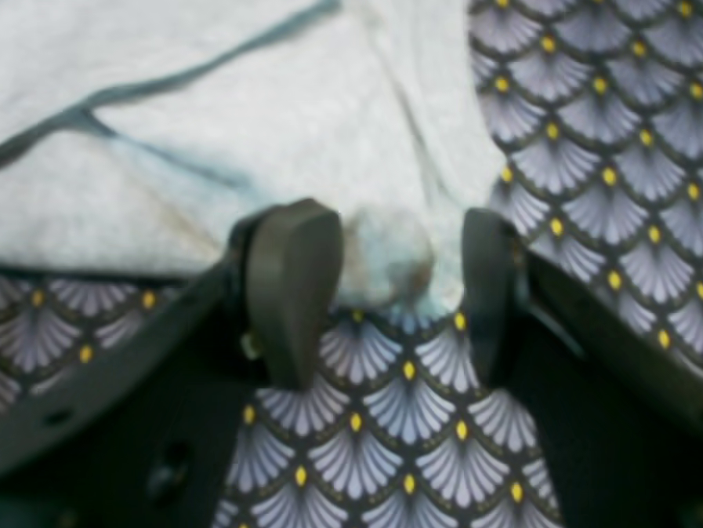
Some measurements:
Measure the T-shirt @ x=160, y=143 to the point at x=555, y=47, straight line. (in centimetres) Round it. I get 16 centimetres.
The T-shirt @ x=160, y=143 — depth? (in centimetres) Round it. 17 centimetres, roughly.
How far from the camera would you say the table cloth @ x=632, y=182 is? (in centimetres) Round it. Roughly 16 centimetres from the viewpoint.
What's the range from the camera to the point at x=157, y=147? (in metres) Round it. That's 0.17 metres.
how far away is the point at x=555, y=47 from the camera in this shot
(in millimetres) Estimated at 168 millimetres.
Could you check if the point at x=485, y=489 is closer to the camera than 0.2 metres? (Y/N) Y
